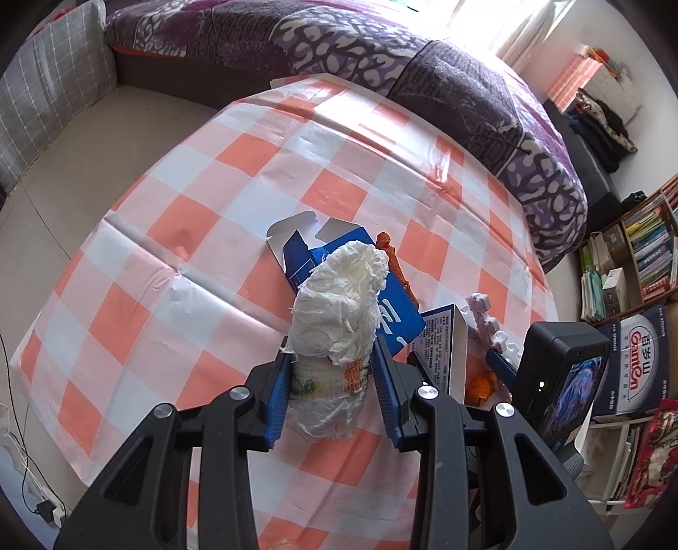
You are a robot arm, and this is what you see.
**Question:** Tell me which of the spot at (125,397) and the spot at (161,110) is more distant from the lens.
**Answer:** the spot at (161,110)

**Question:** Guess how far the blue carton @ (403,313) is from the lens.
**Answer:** 200 mm

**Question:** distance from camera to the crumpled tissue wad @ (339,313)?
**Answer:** 95 mm

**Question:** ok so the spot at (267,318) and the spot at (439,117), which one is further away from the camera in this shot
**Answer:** the spot at (439,117)

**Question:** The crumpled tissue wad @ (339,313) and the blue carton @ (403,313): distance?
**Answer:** 118 mm

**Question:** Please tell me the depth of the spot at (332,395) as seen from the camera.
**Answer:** 99 mm

